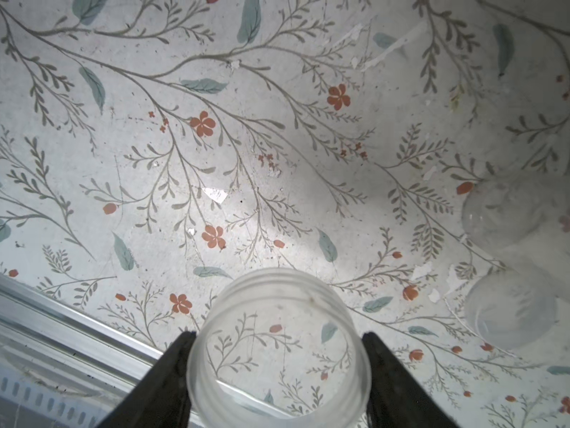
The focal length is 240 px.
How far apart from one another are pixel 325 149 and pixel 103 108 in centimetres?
14.7

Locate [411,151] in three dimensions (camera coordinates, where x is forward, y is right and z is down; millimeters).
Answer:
(157, 82, -38)

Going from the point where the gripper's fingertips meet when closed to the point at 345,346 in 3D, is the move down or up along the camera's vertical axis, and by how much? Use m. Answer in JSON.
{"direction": "down", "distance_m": 0.050}

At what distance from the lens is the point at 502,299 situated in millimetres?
185

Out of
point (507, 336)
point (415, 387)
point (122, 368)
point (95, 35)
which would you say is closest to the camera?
point (415, 387)

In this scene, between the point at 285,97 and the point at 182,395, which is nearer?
the point at 182,395

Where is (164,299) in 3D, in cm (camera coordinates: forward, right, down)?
(19.3, -9.7, 6.4)

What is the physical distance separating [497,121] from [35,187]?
1.037ft

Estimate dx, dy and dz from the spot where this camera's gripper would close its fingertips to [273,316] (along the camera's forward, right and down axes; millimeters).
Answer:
(98, -9, 27)

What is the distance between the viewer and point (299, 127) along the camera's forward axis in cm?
15.5

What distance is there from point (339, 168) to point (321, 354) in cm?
14.5

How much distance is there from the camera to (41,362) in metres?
0.215

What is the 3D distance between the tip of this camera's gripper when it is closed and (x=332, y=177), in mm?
104

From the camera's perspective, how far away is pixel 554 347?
19.6 centimetres

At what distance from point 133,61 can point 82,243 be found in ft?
0.427

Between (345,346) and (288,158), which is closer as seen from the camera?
(288,158)

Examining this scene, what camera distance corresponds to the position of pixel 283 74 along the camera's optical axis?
0.146 meters

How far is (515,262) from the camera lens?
0.177 m

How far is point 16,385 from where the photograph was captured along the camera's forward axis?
0.728 ft

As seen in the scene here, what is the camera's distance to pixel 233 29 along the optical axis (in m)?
0.140

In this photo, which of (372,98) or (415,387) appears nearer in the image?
(415,387)

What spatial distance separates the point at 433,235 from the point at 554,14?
0.132 meters

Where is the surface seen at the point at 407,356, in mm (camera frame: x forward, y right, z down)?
(202, 101, 110)

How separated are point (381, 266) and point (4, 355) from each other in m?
0.336

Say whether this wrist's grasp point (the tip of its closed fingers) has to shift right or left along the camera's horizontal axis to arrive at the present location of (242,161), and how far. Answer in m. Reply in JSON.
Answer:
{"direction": "left", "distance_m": 0.028}

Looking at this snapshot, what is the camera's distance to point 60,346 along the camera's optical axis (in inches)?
8.30

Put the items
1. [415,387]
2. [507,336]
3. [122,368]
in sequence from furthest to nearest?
[122,368]
[507,336]
[415,387]
